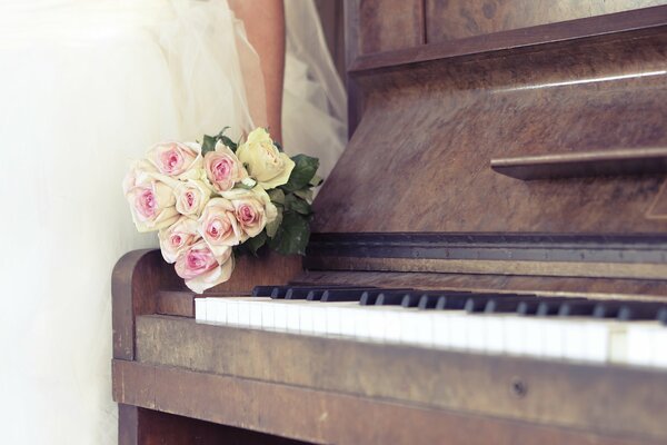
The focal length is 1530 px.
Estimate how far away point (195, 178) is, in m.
2.020
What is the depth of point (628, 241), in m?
1.753
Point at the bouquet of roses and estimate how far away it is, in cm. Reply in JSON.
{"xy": [221, 201], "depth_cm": 200.4}
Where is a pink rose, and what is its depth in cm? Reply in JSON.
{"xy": [203, 267], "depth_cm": 198.1}
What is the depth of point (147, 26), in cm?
217.8
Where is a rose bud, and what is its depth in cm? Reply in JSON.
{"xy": [265, 159], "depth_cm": 205.1}
